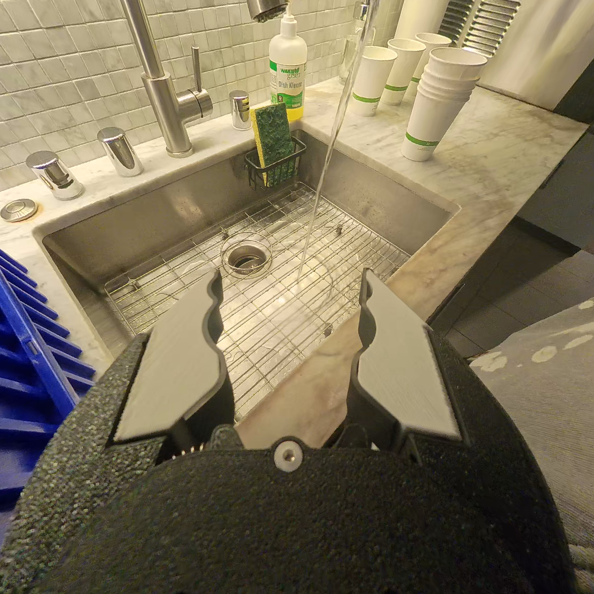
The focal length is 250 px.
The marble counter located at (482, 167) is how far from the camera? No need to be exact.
Roughly 21 in.
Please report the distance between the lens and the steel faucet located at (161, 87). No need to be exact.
Estimated at 16 in.
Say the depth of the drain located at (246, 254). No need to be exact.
Approximately 24 in.
